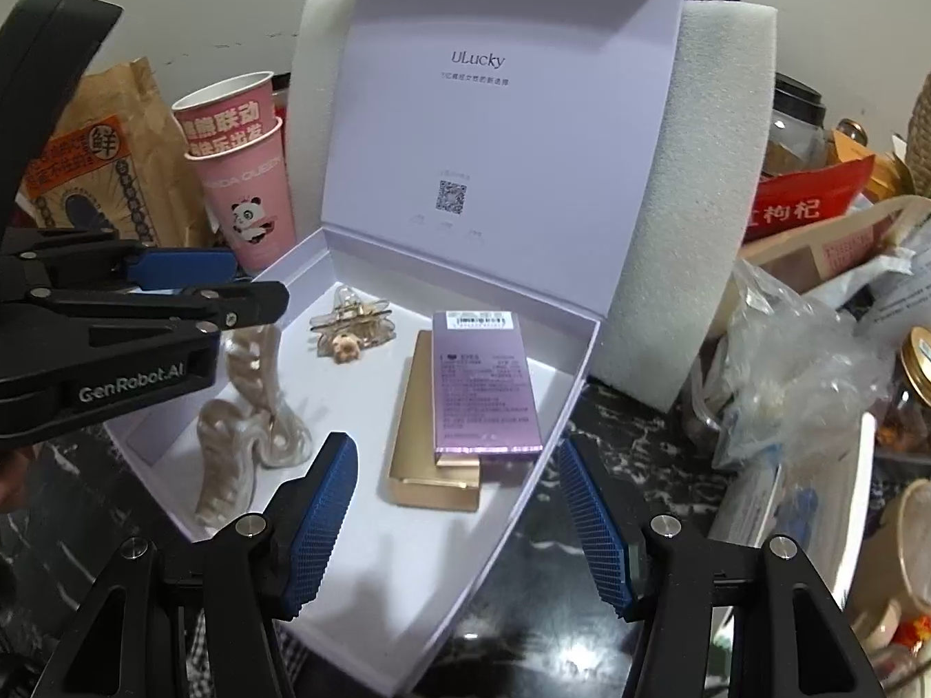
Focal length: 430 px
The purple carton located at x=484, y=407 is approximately 5.0 centimetres in width.
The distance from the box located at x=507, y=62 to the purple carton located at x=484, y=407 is 19.6 centimetres.
